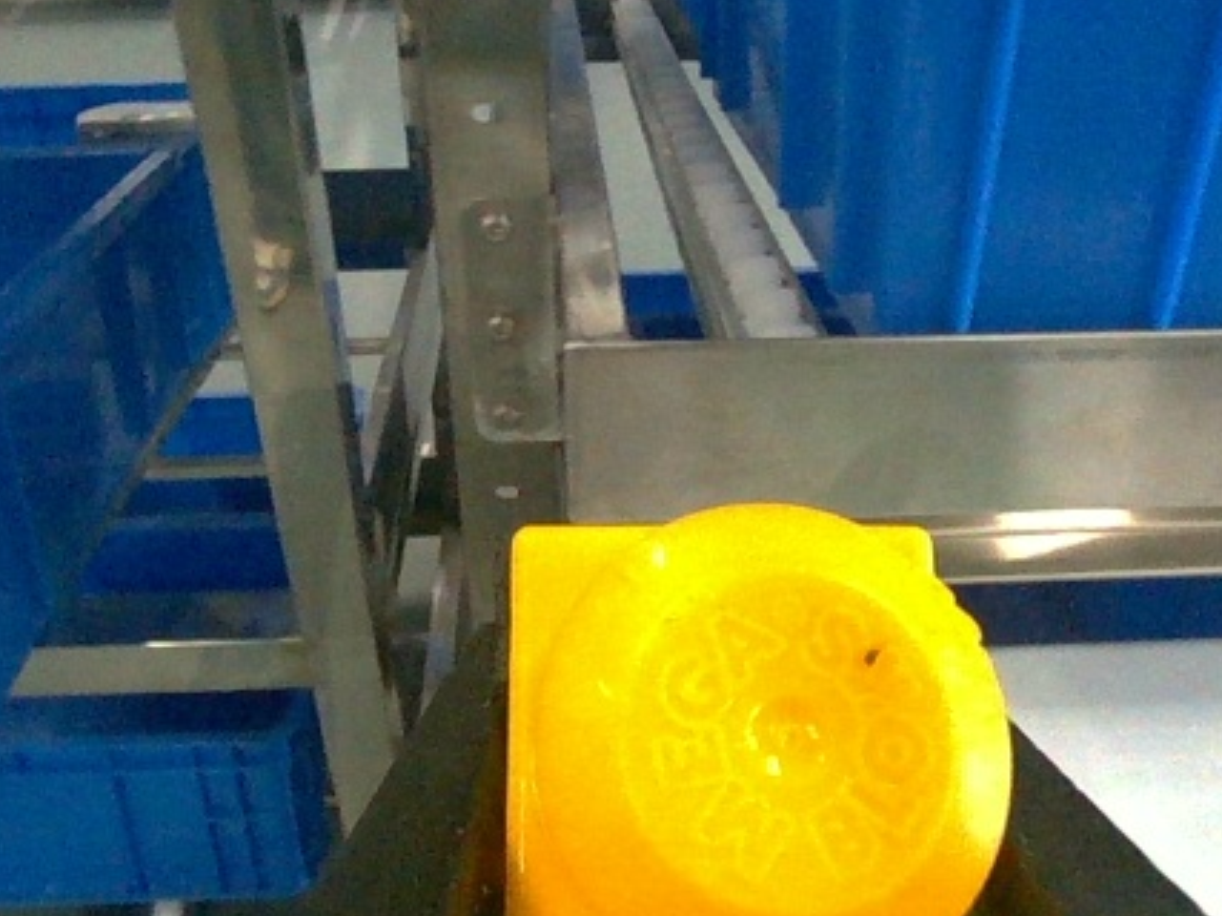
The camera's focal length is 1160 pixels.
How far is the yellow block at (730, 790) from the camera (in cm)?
7.0
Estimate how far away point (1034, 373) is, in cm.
37.6
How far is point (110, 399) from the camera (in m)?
0.684
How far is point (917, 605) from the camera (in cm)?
7.1
